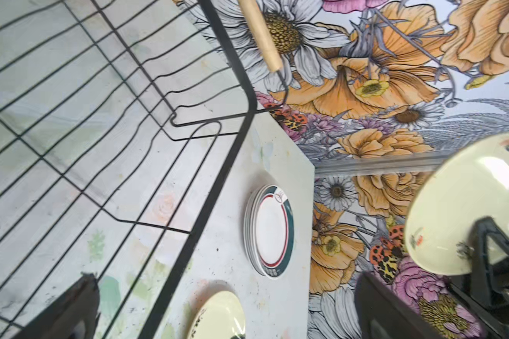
In the pointing direction, the distance still to close between the jaws and the dish rack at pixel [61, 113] is 0.223 meters.
The left-right offset of the cream plate at pixel [499, 179] with respect to the end effector is 0.265 meters to the right.
Aligning the TCP with the dish rack requires a shift to the left.
The image puts the cream plate at pixel [499, 179] at a depth of 0.251 meters.
